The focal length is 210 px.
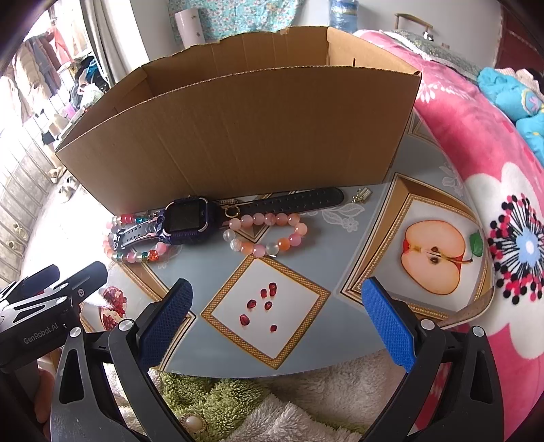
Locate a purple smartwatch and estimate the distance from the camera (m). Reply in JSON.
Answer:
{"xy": [189, 221], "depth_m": 0.165}

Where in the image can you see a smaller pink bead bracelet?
(269,235)

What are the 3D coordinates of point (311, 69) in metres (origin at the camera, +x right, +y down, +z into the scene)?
(0.018, -0.082, 0.089)

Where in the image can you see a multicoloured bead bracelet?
(136, 253)

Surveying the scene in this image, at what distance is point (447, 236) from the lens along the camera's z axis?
0.478 ft

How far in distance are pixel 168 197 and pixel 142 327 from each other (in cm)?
14.0

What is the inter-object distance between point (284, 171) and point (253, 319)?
0.381ft

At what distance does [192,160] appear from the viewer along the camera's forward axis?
5.58 inches

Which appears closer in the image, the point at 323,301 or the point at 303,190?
the point at 323,301

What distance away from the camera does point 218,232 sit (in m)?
0.175

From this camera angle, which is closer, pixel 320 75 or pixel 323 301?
pixel 320 75

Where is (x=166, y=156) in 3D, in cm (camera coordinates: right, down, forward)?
(-8.3, -5.0, 13.5)

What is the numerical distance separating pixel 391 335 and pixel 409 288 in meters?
0.081

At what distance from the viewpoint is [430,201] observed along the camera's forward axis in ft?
0.544

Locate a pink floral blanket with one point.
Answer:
(476, 143)

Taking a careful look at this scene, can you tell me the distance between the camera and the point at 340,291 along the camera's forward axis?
14.4cm

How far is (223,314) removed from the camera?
14.3cm

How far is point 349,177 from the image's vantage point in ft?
0.573

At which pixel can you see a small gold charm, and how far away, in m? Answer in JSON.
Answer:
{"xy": [361, 196], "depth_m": 0.179}

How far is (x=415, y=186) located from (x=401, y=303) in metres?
0.147

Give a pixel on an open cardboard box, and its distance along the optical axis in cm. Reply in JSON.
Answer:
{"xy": [245, 136], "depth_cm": 12.8}

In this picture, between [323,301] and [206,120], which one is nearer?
[206,120]

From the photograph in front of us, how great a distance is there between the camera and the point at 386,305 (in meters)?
0.082
